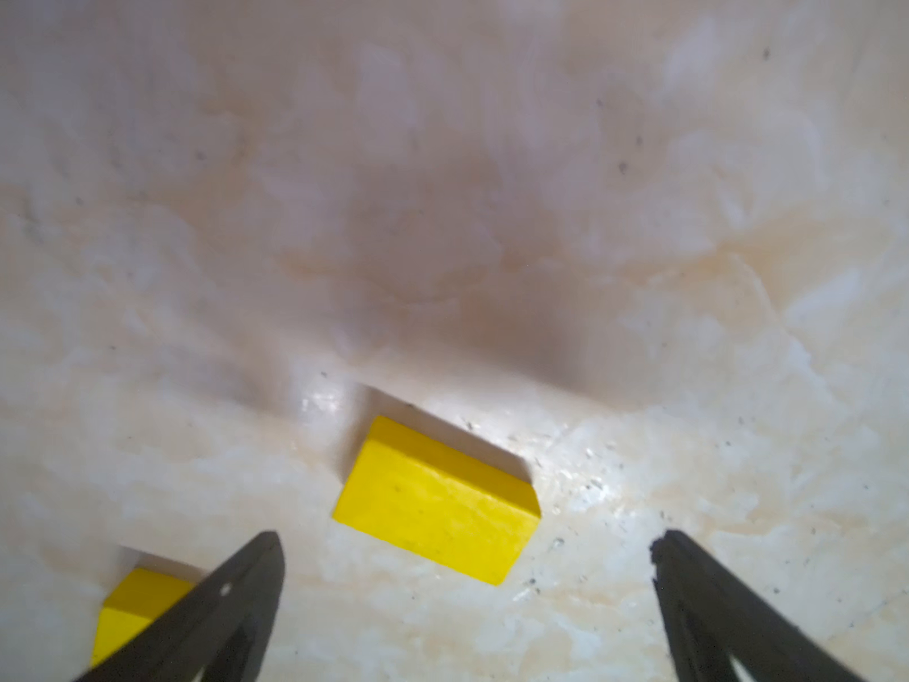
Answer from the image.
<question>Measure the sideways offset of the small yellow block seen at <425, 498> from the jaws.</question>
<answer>Left 1.3cm</answer>
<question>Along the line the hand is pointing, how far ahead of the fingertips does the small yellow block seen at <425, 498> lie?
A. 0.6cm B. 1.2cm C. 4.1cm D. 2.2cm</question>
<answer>D</answer>
